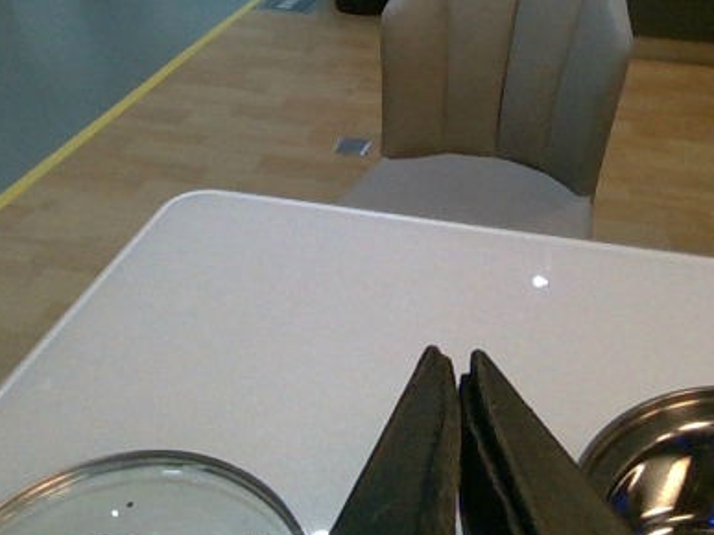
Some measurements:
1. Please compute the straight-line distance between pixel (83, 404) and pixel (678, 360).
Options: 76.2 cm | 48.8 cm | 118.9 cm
48.8 cm
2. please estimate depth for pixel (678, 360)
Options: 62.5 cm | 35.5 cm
62.5 cm
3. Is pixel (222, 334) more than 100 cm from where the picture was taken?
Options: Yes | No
No
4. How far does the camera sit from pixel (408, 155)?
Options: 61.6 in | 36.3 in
61.6 in
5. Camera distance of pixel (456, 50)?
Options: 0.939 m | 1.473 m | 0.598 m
1.473 m
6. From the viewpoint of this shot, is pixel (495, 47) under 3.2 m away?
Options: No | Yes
Yes
